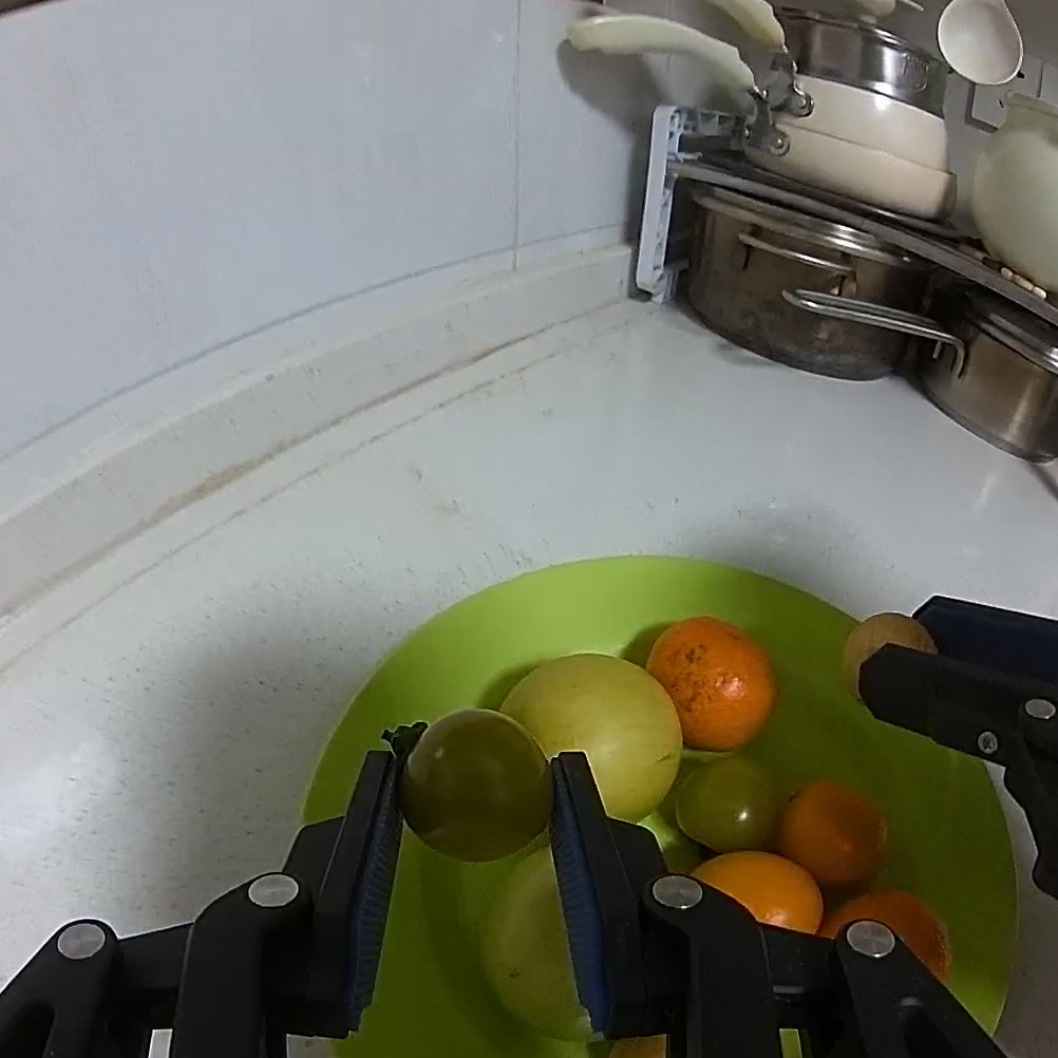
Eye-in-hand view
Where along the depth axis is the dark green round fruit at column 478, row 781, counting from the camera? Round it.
approximately 4 in
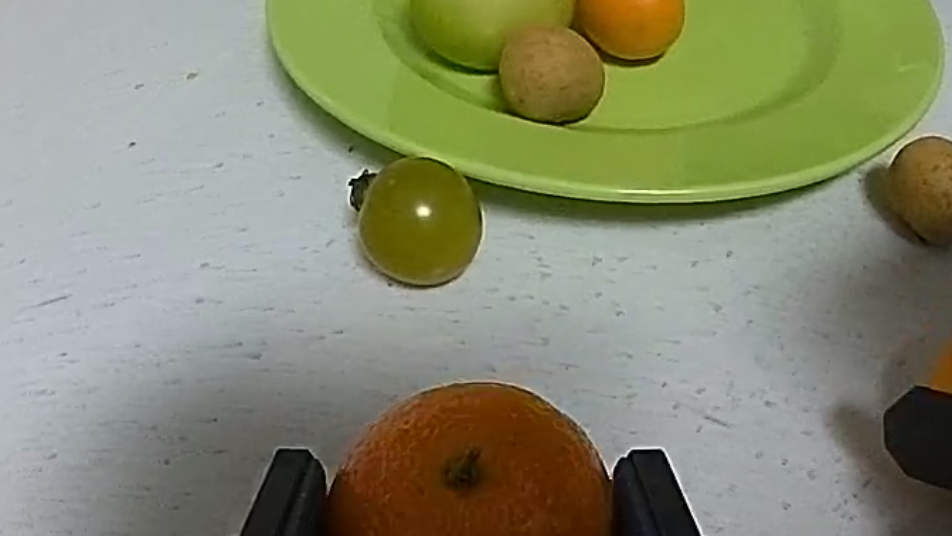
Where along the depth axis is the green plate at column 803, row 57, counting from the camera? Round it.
approximately 10 in
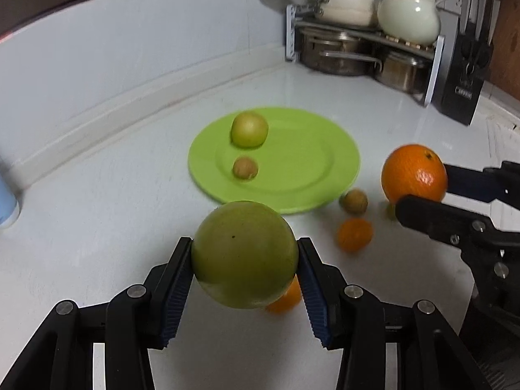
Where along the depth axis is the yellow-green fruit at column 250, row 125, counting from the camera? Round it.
approximately 13 in
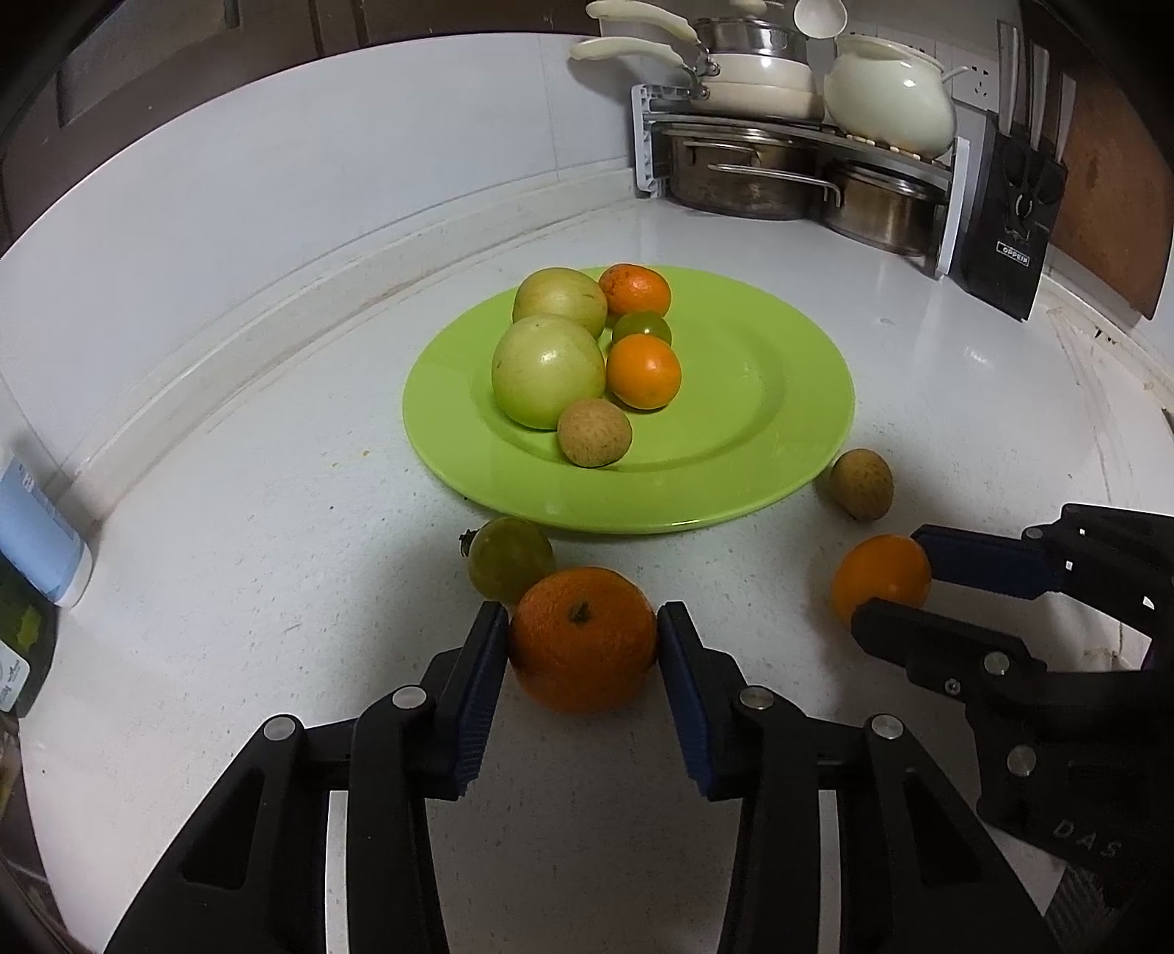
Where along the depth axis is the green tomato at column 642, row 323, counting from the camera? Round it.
approximately 8 in
